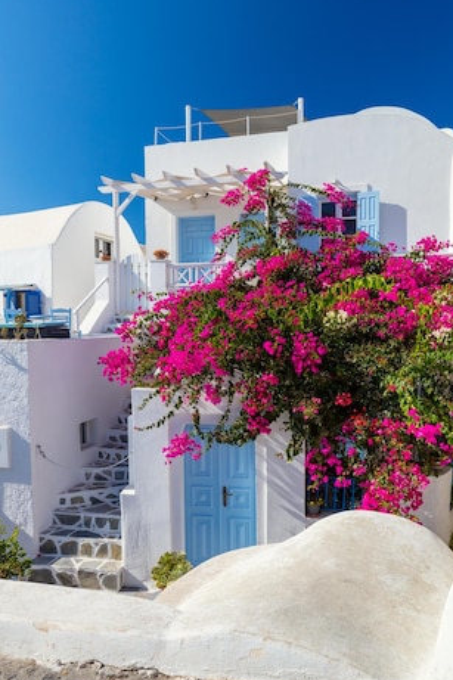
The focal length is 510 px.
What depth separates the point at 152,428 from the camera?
7.18m

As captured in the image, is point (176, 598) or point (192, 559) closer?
point (176, 598)

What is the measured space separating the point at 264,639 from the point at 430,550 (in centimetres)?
142

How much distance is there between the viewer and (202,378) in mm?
6596

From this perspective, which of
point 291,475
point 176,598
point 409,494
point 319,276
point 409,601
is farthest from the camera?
point 319,276

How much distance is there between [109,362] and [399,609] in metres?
5.70

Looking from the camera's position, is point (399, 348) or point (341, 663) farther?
point (399, 348)

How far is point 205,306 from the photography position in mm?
7006

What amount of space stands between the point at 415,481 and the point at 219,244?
9.18 meters

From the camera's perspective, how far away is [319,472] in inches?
262

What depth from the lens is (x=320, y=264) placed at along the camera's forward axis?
850 centimetres

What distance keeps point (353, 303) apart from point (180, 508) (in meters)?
3.73

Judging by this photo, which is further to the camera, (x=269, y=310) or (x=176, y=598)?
(x=269, y=310)

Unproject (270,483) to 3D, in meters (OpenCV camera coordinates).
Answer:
(0.60, 1.94, 6.77)

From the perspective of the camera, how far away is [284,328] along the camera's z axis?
20.6 feet

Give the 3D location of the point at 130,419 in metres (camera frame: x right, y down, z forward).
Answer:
(-1.41, 1.18, 7.50)

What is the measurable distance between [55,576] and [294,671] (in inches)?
271

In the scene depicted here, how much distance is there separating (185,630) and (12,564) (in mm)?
5123

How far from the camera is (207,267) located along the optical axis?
11.9 m

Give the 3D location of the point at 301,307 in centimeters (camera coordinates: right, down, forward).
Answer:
(100, -43, 670)

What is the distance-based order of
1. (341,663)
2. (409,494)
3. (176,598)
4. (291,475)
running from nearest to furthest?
(341,663) < (176,598) < (409,494) < (291,475)

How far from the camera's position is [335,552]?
283cm

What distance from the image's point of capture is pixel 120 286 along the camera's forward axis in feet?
42.4
